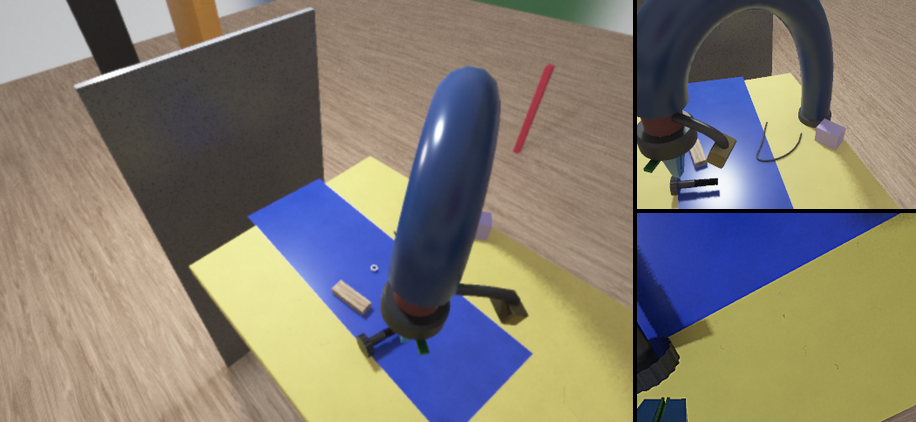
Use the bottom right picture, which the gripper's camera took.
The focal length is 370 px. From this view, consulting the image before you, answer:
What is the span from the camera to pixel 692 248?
21.8 centimetres

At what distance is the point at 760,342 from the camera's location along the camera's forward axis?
25.3cm

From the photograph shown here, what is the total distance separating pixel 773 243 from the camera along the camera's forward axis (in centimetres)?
21.9

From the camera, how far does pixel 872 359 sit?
0.26 meters

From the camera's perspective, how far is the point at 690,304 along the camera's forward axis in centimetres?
23.7

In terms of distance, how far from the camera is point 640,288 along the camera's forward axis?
0.23 meters

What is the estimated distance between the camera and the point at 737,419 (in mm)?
285

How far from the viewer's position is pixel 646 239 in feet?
0.70

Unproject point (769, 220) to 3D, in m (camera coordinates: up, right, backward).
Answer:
(0.056, -0.004, -0.212)

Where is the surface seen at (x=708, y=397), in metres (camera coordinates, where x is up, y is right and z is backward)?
(-0.057, -0.049, -0.274)

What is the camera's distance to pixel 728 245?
0.716ft
